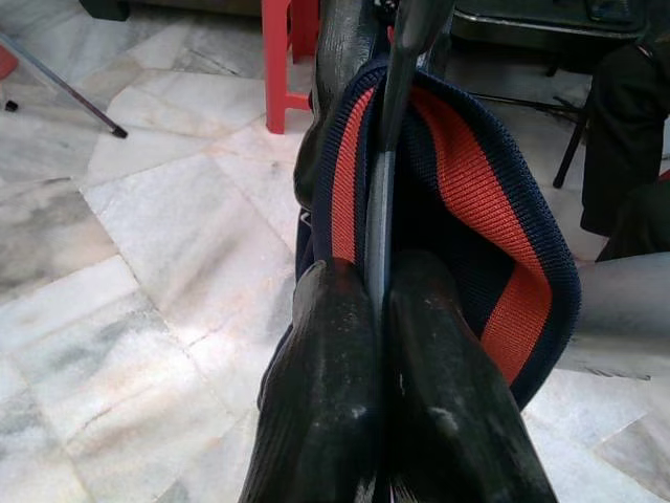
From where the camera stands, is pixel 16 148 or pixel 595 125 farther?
pixel 16 148

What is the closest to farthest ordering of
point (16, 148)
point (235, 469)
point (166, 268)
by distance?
point (235, 469) → point (166, 268) → point (16, 148)

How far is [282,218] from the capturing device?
104.7 cm

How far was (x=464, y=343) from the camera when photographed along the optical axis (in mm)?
62

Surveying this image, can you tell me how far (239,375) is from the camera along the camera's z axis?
866 mm

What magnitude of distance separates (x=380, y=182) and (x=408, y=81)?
0.02 m

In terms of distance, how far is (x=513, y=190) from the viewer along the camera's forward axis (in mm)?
84

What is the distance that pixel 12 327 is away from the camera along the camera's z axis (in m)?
0.91

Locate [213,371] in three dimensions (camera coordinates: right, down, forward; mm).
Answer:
(-262, 251, 867)

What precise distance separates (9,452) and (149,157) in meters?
0.72

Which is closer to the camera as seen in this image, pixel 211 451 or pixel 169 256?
pixel 211 451

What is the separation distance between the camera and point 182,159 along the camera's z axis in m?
1.13

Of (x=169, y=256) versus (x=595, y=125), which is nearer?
(x=595, y=125)

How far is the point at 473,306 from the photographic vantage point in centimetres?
10.2

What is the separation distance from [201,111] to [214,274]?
523 millimetres

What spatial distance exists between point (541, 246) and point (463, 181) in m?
0.02

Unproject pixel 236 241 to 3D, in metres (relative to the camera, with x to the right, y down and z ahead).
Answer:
(-0.250, -0.019, 1.013)

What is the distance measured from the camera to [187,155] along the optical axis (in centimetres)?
113.5

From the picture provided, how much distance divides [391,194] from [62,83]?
4.082 feet

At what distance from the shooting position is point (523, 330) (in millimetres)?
95

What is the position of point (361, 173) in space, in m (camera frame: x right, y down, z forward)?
(0.004, -0.016, 0.089)

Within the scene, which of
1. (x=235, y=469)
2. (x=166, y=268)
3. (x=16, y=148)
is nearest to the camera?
(x=235, y=469)

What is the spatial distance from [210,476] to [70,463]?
0.26 m
